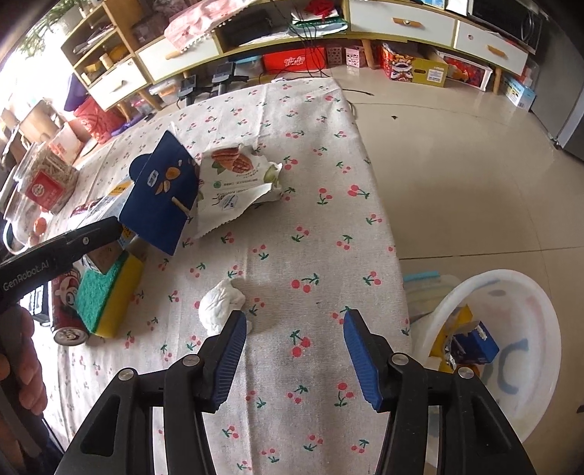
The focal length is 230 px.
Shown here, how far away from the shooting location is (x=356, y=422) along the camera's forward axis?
11.1cm

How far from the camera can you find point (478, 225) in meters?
0.46

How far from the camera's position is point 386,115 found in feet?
2.18

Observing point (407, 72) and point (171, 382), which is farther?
point (407, 72)

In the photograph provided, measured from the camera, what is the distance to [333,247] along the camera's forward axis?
0.543 ft

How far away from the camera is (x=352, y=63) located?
0.84 m

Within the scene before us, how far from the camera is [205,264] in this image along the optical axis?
0.17 metres

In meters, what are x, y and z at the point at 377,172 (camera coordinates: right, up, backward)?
(0.220, 0.172, -0.564)

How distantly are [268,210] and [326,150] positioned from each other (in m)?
0.08

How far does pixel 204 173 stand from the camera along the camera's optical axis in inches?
7.77

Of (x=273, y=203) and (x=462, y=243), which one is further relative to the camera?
(x=462, y=243)

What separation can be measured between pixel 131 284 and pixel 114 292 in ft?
0.07

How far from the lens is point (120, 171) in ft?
0.87

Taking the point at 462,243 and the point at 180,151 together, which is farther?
the point at 462,243

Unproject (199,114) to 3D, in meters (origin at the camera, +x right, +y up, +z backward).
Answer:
(-0.127, 0.174, -0.274)

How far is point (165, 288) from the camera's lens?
0.17 meters

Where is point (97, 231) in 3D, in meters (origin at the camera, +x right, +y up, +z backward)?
(-0.137, 0.008, -0.122)

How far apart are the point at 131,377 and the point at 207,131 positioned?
268 mm

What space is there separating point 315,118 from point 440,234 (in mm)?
415

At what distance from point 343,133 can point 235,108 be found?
14.1 centimetres

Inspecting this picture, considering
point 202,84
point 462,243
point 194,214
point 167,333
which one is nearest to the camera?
point 167,333

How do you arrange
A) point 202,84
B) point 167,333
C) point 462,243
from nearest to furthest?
point 167,333, point 462,243, point 202,84

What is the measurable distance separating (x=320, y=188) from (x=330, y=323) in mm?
108
